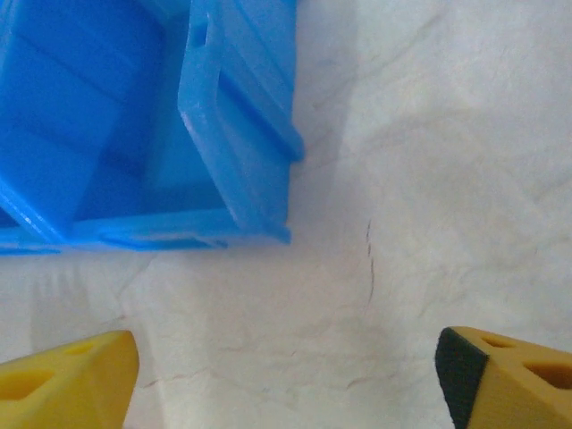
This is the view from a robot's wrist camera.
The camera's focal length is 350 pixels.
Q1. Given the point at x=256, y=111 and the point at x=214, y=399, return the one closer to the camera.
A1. point at x=256, y=111

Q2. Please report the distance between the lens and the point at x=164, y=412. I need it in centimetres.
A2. 22.5

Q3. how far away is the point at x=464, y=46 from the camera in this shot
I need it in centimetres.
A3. 20.5

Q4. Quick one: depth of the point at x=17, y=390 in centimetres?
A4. 7.0

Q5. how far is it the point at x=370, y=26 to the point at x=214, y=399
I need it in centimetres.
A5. 26.1

